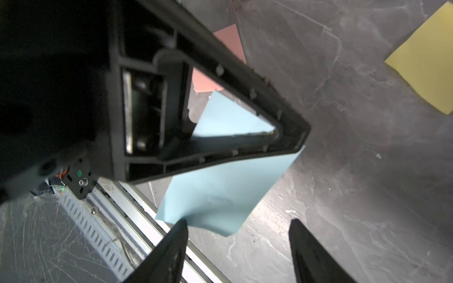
Operator: how far left-right is the blue page at column 213, row 196 relative to the hand
Use cm. Digits only. Use signs: + is right.
Robot: -1.1
